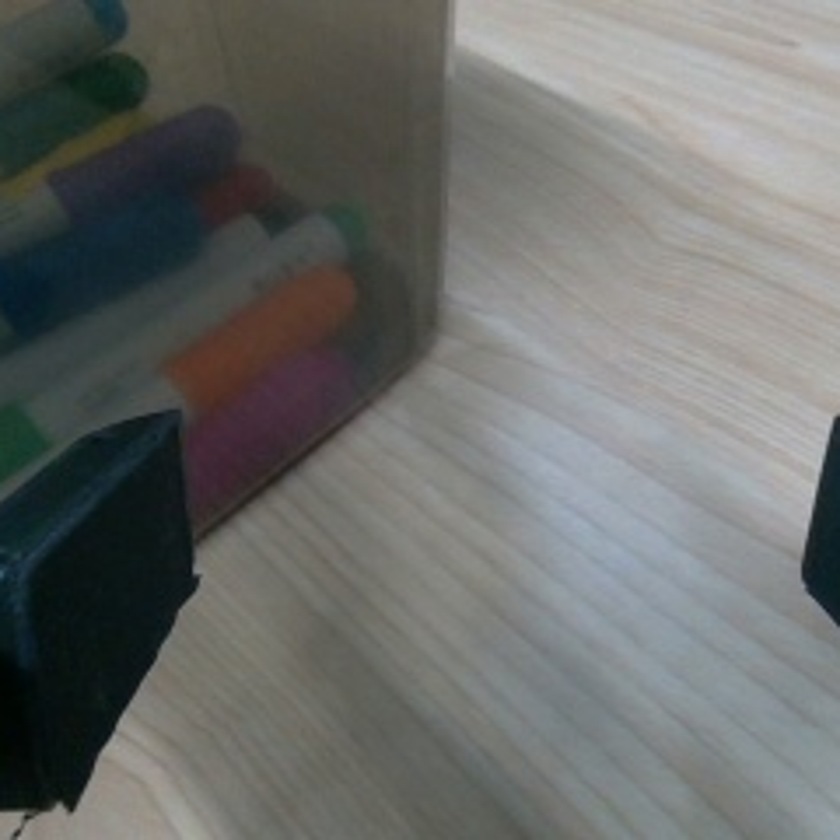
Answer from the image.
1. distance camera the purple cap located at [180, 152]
About 11.3 cm.
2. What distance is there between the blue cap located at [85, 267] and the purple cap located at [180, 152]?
About 2.2 cm.
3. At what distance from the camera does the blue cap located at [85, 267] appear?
About 11.2 cm.
